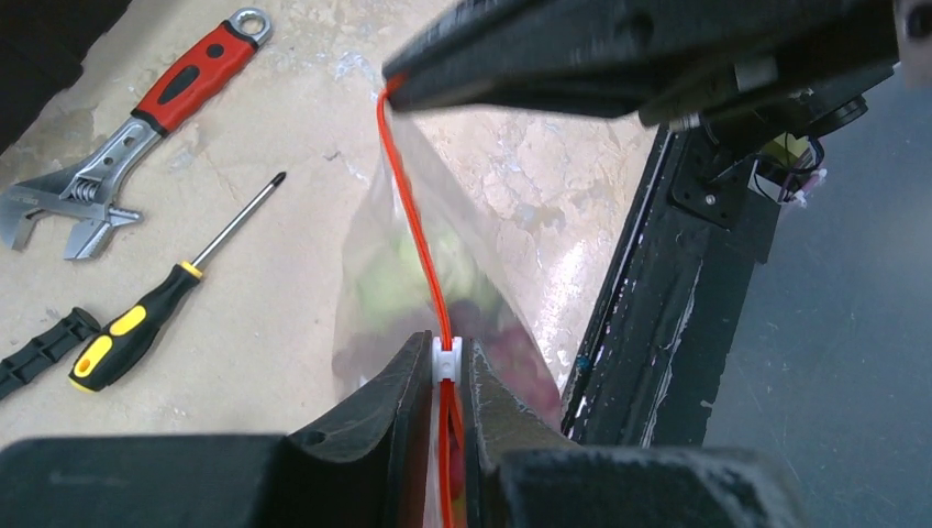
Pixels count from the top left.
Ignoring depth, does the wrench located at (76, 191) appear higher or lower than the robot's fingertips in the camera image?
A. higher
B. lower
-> A. higher
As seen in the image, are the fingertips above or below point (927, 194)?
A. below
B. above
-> A. below
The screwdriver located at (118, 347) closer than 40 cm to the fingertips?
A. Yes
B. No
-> A. Yes
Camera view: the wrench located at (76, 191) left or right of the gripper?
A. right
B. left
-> B. left
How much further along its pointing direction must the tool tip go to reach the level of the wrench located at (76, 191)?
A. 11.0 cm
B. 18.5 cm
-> B. 18.5 cm
